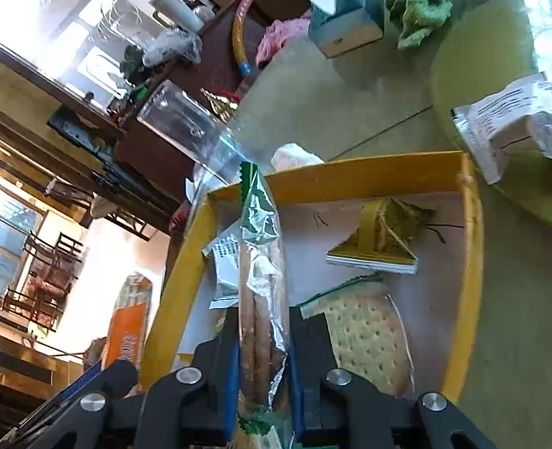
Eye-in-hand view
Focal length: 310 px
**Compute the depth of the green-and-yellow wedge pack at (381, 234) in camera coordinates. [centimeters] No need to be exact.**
~16 cm

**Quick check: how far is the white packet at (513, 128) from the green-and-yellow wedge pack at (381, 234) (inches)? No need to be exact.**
~4 in

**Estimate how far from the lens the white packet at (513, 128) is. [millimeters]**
~136 mm

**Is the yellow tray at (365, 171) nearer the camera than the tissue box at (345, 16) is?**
Yes

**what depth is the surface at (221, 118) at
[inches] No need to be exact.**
~20 in

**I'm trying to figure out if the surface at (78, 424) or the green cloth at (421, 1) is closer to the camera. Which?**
The surface at (78, 424)

